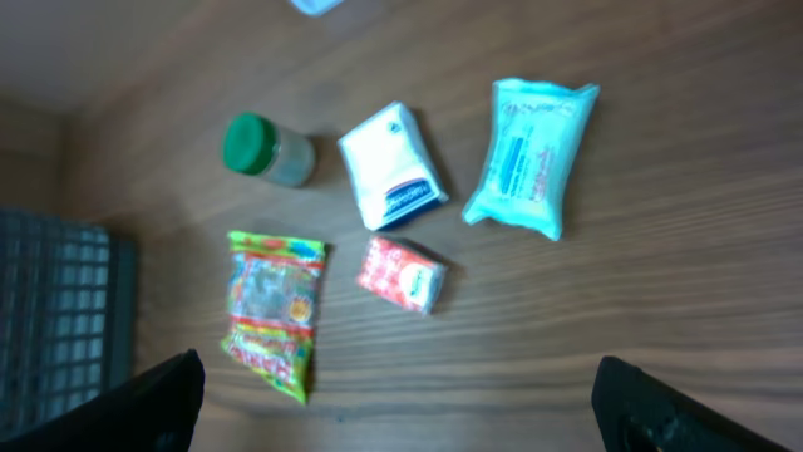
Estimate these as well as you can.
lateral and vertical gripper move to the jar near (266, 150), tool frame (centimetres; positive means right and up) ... (-14, -3)
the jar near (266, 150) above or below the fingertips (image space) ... above
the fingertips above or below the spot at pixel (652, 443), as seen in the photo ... above
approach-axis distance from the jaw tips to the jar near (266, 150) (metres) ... 0.34
